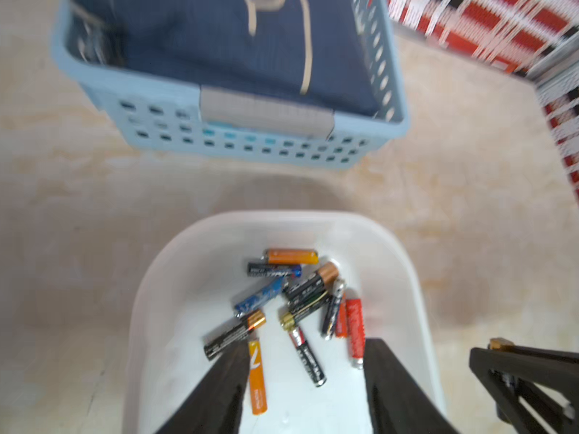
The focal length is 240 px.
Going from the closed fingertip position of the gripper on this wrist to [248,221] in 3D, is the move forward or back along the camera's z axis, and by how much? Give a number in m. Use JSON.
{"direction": "forward", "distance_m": 0.052}

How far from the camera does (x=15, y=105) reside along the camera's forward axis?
187 mm

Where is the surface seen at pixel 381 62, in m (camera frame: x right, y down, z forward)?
(0.080, -0.124, 0.204)

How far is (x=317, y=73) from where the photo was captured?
16.1cm

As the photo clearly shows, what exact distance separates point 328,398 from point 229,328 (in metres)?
0.091

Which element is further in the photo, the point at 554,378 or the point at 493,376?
the point at 493,376

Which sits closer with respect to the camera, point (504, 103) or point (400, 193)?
point (400, 193)

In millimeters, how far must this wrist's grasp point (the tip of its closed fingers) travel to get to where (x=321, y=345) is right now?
113

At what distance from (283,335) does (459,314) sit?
187 mm

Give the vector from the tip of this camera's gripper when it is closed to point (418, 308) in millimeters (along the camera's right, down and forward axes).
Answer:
(77, 6, 57)

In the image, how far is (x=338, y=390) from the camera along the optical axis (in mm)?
190

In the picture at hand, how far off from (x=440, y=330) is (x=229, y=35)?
11.29 inches

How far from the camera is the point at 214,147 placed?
19.7 cm

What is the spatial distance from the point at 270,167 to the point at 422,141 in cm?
20.6

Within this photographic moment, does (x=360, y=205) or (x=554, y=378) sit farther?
(x=360, y=205)

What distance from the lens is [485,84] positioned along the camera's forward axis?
1.252 feet

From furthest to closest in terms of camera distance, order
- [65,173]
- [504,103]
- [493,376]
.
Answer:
[504,103] → [65,173] → [493,376]

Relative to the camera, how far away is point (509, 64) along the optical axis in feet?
1.466

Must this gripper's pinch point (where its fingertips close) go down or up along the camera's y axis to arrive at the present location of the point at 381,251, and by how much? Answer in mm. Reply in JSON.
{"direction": "up", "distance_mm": 26}

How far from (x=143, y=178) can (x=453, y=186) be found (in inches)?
13.12

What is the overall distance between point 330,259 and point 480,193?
0.795 feet

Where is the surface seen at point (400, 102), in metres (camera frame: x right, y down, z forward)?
(0.086, -0.083, 0.183)

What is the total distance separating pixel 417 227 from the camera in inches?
10.19

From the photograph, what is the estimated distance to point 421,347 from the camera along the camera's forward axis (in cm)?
14.7

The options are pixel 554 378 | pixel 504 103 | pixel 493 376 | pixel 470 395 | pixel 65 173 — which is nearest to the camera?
pixel 554 378

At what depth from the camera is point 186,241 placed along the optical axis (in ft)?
0.446

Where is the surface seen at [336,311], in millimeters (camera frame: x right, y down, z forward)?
(38, 71, 193)
